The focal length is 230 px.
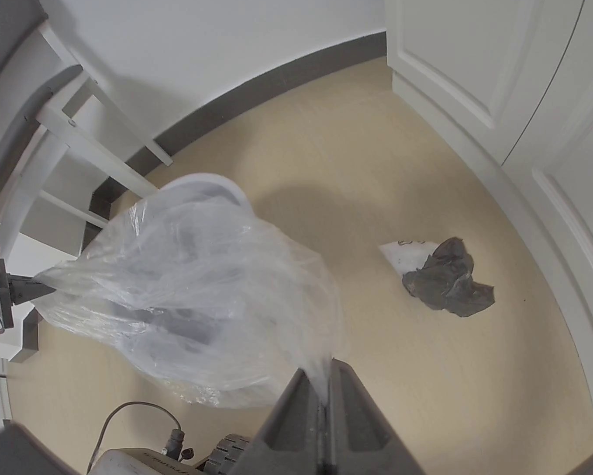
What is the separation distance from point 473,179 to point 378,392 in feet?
1.526

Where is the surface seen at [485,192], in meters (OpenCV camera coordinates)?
(0.393, -0.101, 0.370)

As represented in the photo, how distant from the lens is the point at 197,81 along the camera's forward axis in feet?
1.857

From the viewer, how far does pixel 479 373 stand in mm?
263

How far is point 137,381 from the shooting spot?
1.464 feet

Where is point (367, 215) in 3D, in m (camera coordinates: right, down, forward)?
(0.141, -0.044, 0.432)

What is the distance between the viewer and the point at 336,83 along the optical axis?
0.635 m

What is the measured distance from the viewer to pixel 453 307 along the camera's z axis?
216mm

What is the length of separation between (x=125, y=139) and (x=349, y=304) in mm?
805

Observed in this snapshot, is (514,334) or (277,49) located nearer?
(514,334)

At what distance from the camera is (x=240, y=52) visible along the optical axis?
53.5 centimetres

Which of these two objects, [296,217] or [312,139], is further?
[312,139]

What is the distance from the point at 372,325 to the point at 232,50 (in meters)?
0.765

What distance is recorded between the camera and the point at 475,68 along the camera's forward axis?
0.243m

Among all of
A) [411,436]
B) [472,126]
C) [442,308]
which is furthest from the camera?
[472,126]

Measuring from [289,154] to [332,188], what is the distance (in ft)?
0.536

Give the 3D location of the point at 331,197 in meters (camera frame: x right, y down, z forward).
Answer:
(0.073, -0.086, 0.473)

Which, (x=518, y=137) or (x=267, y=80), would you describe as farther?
(x=267, y=80)

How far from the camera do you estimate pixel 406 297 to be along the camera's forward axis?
35.3 cm

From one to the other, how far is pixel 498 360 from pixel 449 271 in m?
0.248

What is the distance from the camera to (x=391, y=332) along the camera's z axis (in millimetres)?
340

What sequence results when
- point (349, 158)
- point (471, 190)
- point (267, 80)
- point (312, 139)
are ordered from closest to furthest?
point (471, 190), point (349, 158), point (312, 139), point (267, 80)

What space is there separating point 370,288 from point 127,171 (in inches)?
18.32
